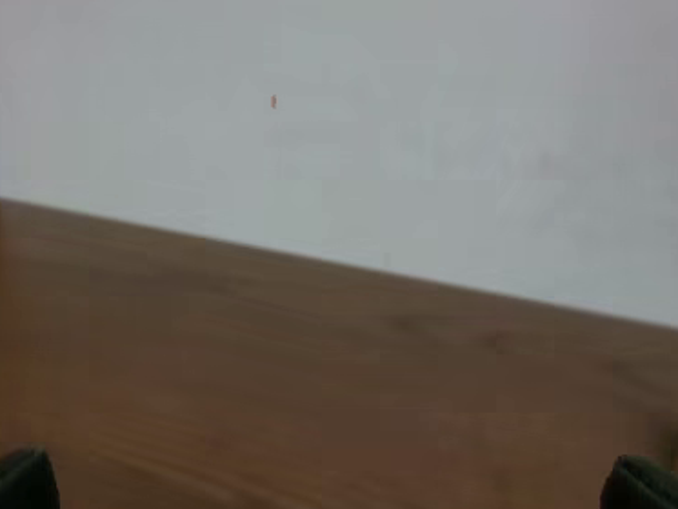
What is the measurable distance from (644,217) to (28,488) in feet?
2.02

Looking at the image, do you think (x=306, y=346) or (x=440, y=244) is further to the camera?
(x=440, y=244)

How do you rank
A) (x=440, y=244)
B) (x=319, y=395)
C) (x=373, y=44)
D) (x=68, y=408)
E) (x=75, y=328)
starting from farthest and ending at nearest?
1. (x=440, y=244)
2. (x=373, y=44)
3. (x=75, y=328)
4. (x=319, y=395)
5. (x=68, y=408)

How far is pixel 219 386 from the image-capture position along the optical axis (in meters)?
0.45

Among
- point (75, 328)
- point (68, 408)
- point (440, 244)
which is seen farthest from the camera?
point (440, 244)

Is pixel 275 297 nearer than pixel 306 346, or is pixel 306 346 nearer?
pixel 306 346

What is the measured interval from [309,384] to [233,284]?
0.572ft

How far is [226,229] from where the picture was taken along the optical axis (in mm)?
691

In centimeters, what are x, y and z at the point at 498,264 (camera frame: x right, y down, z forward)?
(17.2, 1.1, 64.0)

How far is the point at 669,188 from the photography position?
1.883 ft

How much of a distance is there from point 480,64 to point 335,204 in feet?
0.67

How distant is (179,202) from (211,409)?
12.92 inches

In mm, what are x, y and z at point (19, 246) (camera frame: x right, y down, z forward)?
(-344, -9, 625)

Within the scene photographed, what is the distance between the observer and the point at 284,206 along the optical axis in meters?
0.67

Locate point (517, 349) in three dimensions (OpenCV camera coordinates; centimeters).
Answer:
(16.5, 8.9, 55.0)

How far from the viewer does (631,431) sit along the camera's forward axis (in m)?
0.46

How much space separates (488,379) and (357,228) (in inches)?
9.11

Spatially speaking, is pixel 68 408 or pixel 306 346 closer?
pixel 68 408

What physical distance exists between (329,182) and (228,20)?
0.630 ft

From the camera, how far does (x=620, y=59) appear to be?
0.54 meters

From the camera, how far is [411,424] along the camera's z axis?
43.9 centimetres

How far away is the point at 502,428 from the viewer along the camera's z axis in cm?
44.7

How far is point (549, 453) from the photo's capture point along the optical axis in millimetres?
427
